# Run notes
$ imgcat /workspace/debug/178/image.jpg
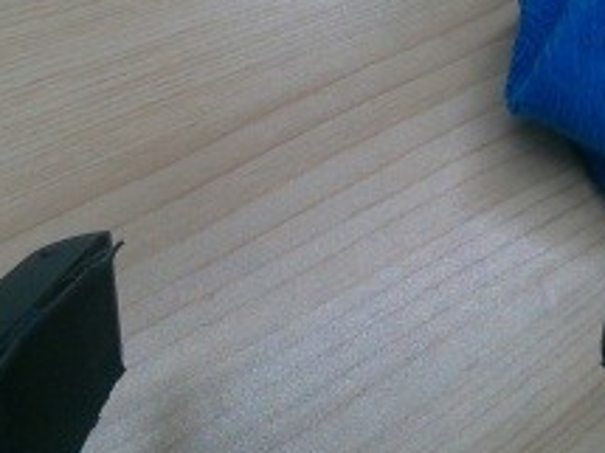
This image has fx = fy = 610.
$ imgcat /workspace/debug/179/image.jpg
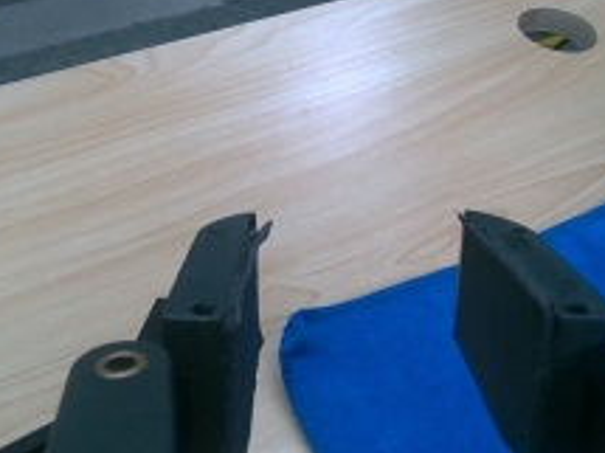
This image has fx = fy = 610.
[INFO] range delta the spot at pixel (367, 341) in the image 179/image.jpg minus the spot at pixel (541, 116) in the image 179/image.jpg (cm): -10
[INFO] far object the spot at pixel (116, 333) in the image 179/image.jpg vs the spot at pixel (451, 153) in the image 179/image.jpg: spot at pixel (451, 153) in the image 179/image.jpg
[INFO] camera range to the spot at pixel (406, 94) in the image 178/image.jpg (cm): 17
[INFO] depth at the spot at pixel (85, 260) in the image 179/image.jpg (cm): 25
